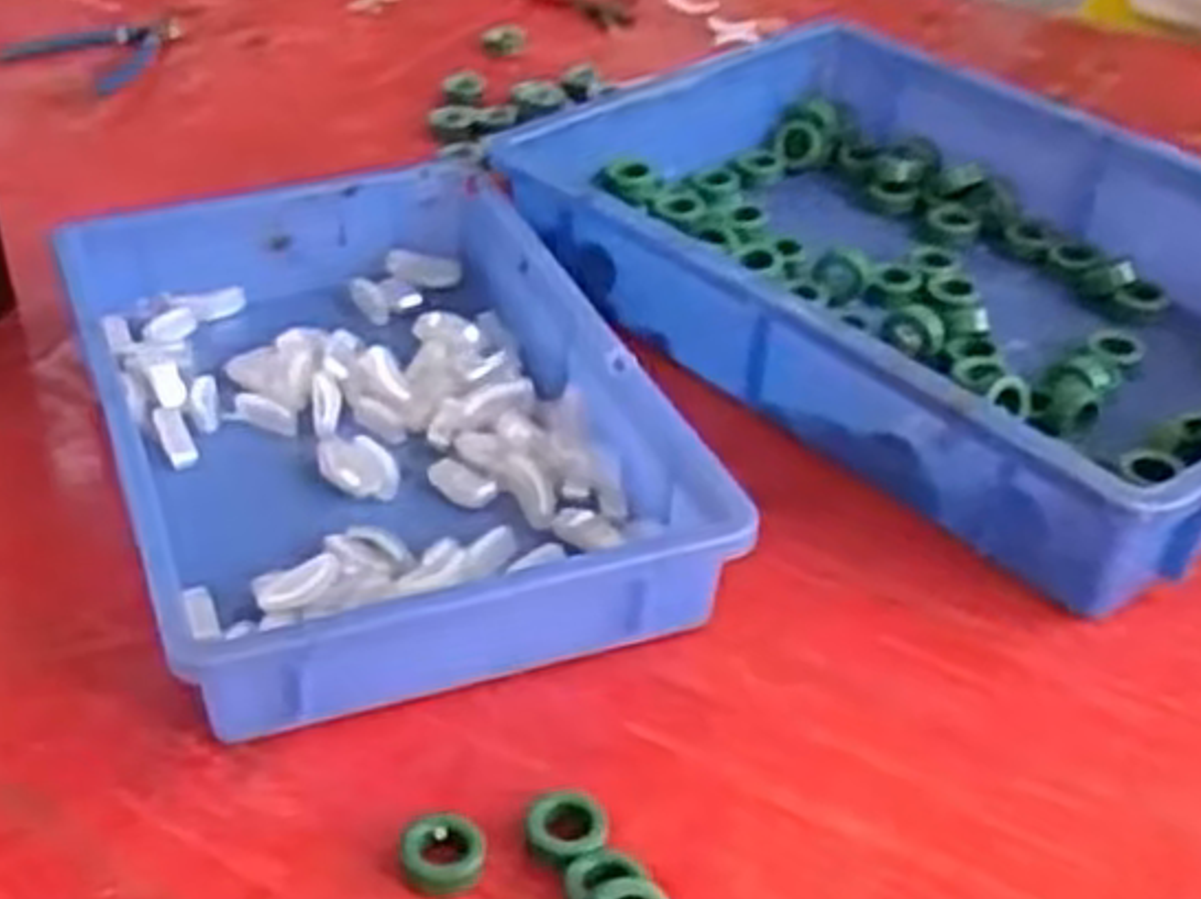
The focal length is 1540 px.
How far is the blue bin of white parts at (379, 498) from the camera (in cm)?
74.8
